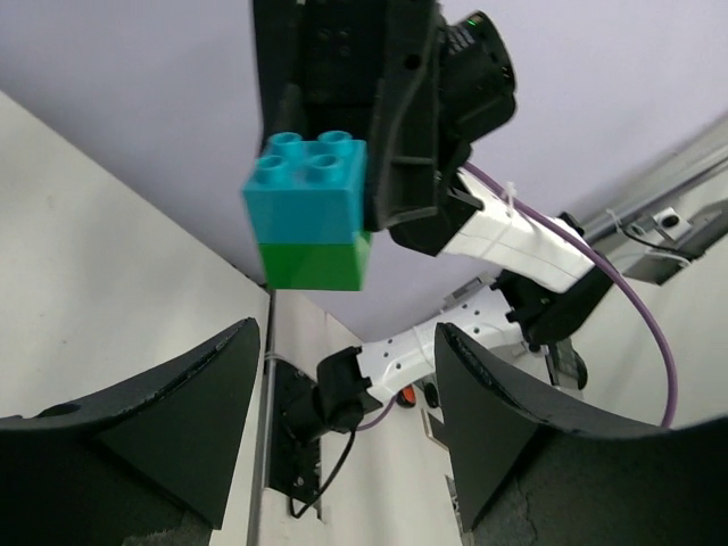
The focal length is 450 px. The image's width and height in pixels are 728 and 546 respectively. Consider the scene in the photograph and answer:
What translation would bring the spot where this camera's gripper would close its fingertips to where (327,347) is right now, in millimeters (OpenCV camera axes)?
(-59, 115, 675)

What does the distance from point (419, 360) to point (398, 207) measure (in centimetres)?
36.8

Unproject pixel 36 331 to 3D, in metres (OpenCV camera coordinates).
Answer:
(-0.304, 0.052, 0.411)

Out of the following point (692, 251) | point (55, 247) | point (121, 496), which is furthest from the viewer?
point (692, 251)

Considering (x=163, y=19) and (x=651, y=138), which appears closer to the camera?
(x=163, y=19)

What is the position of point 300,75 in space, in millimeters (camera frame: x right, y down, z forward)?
(-28, -91, 201)

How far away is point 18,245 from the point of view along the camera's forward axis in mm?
445

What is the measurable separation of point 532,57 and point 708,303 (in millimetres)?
665

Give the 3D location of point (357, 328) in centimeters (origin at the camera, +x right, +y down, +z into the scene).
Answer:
(-1.0, 10.9, 93.1)

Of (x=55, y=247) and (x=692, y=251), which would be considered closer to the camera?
(x=55, y=247)

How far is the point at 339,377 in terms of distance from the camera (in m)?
0.56

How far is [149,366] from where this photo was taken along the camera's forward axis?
49.1cm

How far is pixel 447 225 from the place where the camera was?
1.106 ft

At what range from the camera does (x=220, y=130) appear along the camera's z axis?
0.64m

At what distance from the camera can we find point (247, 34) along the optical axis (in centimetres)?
56.3

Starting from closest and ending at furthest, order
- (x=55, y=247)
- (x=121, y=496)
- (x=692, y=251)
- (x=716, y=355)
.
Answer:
1. (x=121, y=496)
2. (x=55, y=247)
3. (x=692, y=251)
4. (x=716, y=355)

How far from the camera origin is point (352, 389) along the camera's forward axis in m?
0.54

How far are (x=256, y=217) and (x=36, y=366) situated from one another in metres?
0.38

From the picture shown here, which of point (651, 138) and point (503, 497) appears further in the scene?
point (651, 138)

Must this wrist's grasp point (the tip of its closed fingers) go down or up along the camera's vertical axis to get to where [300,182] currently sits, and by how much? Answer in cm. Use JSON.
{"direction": "up", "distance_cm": 4.4}

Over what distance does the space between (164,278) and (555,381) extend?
583 mm

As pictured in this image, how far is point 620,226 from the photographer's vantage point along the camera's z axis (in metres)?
0.72

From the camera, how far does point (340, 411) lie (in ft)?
1.79

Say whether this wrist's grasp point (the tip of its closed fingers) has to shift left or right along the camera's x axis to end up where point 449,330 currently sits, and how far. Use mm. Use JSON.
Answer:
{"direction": "right", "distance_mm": 32}

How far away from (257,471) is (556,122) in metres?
0.63

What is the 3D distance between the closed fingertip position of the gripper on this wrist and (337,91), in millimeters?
120
